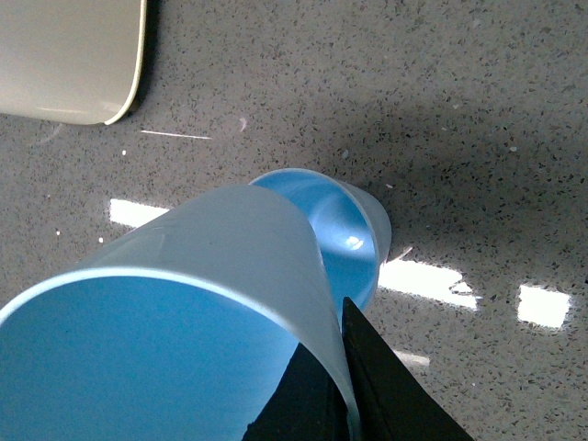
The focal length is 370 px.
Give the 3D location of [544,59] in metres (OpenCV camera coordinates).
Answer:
(0.125, -0.083, 0.181)

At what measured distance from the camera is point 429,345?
0.222 m

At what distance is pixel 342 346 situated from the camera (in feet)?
0.265

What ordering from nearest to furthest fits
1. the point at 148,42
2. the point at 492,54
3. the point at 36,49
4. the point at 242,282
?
the point at 242,282, the point at 492,54, the point at 36,49, the point at 148,42

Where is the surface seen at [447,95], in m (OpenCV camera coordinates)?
(0.085, -0.072, 0.202)

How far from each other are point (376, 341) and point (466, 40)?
185 mm

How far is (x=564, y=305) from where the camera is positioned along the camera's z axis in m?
0.190

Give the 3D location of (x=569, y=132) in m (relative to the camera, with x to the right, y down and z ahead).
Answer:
(0.137, -0.046, 0.180)

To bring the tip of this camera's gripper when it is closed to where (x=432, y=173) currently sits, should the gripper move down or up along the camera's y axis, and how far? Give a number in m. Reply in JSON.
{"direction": "up", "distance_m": 0.052}

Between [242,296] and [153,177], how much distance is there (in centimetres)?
26.9

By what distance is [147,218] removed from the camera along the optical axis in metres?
0.312

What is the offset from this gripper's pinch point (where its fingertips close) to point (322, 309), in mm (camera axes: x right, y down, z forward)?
(-1, -3, -18)

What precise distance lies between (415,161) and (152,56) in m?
0.221

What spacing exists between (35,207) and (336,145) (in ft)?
1.094

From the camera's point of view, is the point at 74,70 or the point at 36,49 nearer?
the point at 36,49

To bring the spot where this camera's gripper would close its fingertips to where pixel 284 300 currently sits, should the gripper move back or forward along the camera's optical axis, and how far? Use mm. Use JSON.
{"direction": "back", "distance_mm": 31}

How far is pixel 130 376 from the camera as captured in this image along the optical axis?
108 millimetres

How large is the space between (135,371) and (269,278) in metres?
0.066

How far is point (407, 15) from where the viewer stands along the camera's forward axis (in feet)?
0.675

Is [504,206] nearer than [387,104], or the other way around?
[504,206]

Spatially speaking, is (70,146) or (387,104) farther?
(70,146)

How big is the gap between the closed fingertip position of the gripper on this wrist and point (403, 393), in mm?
38

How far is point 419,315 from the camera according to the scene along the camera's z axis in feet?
0.729

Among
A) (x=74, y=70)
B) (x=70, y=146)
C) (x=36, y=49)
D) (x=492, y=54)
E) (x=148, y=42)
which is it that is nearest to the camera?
(x=492, y=54)

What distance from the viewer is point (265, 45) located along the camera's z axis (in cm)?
24.6

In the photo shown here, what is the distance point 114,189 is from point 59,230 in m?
0.094

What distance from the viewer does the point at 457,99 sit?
0.655ft
